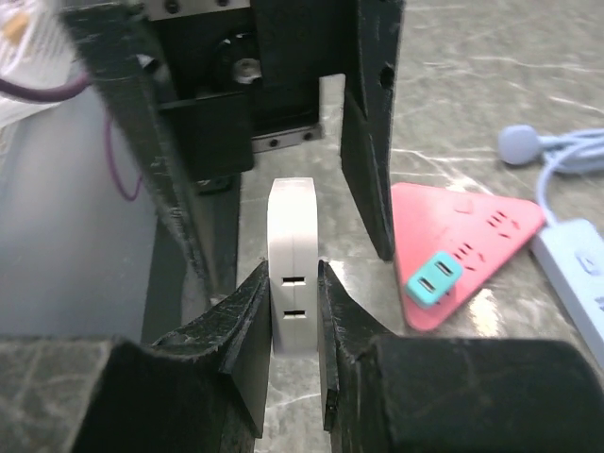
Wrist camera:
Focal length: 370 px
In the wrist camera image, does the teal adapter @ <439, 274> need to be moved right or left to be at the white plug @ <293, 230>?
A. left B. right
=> A.
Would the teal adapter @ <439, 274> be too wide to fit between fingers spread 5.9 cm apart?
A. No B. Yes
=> A.
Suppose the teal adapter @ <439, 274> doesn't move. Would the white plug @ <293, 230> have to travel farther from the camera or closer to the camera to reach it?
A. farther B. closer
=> A.
